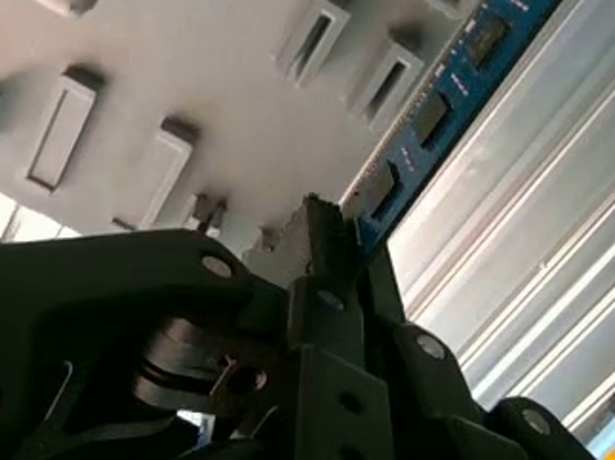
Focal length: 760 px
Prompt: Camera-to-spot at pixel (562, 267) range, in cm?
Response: About 38.3 cm.

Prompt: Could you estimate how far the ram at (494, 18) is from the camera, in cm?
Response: The depth is 14.9 cm.

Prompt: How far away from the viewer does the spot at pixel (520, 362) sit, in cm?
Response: I'd say 40.8 cm.

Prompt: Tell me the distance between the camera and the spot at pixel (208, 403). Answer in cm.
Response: 11.7 cm.

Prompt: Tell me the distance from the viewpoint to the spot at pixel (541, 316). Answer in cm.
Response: Maybe 39.6 cm.

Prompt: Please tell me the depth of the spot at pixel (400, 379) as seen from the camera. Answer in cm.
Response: Around 12.2 cm.

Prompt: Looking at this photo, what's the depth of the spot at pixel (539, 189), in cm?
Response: Estimated at 36.6 cm.

